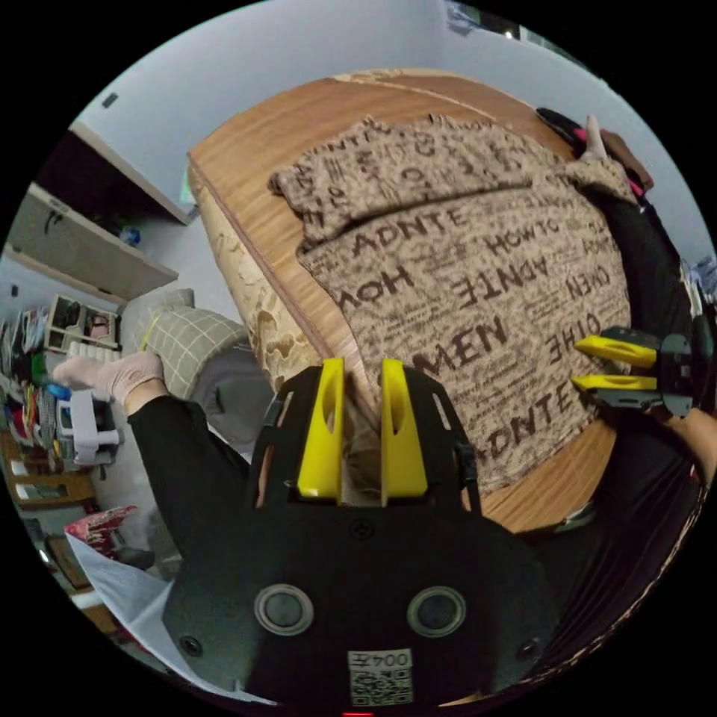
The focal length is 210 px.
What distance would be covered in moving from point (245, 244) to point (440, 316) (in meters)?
0.365

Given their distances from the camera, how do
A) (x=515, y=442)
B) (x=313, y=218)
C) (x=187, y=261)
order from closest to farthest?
(x=515, y=442)
(x=313, y=218)
(x=187, y=261)

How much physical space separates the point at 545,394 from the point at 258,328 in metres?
0.452

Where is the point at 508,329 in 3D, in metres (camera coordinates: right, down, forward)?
(0.205, -0.048, 0.250)

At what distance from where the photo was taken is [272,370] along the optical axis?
0.316 m

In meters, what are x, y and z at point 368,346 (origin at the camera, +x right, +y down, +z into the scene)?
(0.007, -0.021, 0.259)

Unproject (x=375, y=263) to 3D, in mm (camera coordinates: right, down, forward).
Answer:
(18, -145, 283)

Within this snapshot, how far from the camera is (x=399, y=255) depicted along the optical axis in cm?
28.1

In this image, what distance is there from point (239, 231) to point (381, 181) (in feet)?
0.948

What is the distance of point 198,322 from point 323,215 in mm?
368

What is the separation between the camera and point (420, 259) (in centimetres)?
27.7

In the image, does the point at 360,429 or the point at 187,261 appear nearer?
the point at 360,429

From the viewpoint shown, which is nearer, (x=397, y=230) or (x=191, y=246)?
(x=397, y=230)

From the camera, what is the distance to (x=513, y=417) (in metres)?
0.234

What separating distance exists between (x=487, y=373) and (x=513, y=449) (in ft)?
0.368

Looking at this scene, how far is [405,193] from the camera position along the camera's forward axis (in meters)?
0.283

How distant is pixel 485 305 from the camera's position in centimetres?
25.9

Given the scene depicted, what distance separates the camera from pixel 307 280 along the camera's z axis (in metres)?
0.293

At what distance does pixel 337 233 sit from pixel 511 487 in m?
0.470

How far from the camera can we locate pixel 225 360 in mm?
428

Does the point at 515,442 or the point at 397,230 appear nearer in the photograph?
the point at 515,442

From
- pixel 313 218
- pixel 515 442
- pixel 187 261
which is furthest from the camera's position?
pixel 187 261

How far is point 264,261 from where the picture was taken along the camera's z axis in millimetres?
309
